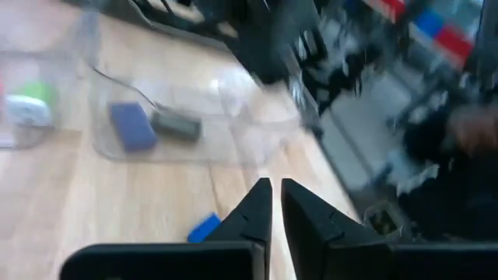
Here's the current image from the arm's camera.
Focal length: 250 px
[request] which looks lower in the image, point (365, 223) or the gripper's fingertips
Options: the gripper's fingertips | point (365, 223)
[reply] point (365, 223)
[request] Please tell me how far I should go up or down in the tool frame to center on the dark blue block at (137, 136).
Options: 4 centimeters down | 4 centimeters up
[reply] 4 centimeters down
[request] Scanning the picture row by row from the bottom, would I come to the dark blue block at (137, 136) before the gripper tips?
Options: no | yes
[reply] no
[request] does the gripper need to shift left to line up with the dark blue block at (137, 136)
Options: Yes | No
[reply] Yes
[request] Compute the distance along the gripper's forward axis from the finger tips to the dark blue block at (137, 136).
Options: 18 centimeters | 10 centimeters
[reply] 18 centimeters
